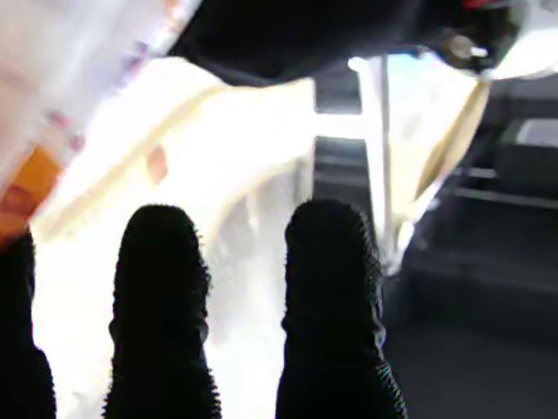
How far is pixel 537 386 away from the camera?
3058 millimetres

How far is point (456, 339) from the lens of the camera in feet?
10.89

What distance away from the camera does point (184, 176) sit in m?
0.91

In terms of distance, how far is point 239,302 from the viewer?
3.581 feet

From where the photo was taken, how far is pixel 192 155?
933 millimetres

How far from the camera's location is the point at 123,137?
78.9 centimetres

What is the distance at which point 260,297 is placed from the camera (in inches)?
46.12

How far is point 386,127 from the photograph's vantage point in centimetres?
171.7
